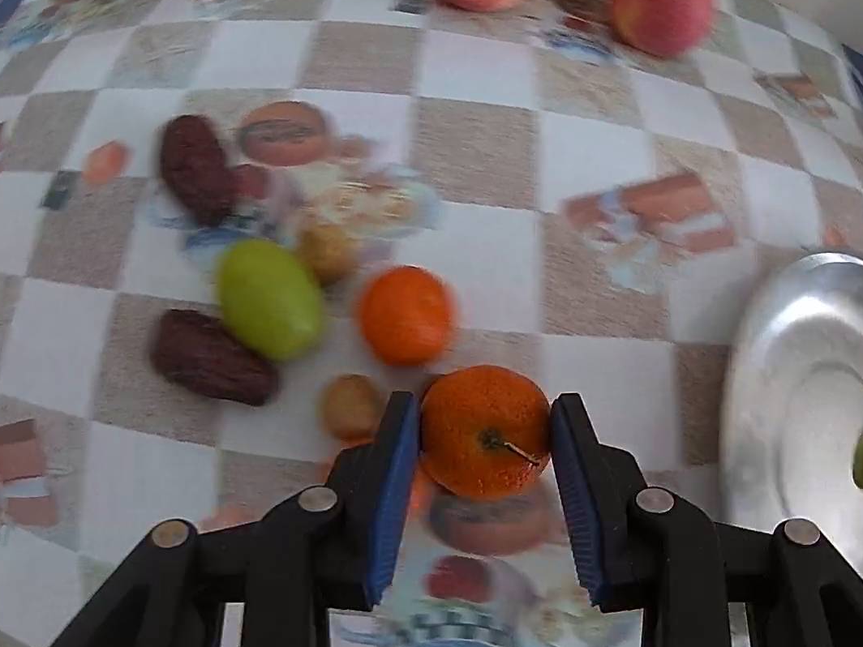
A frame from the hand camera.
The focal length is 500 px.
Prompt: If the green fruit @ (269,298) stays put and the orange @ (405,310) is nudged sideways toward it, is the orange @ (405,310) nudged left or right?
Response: left

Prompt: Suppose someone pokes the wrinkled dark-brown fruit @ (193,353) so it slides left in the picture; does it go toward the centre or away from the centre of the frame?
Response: away from the centre

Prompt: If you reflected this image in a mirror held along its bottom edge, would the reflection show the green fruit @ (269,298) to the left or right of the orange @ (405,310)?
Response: left

